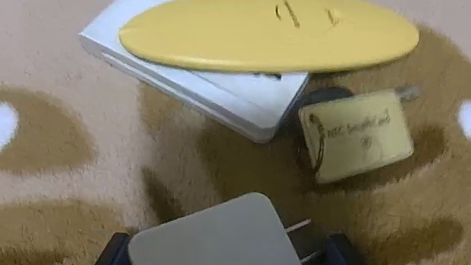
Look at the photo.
(1) After img = np.fliplr(img), which side of the card at [357, 135] is the yellow oval lid on, left or right?
Solution: right
(2) If the yellow oval lid stays put and the card at [357, 135] is nudged so they touch, which way is the card at [357, 135] nudged, right or left, as the camera sees it?
Solution: left
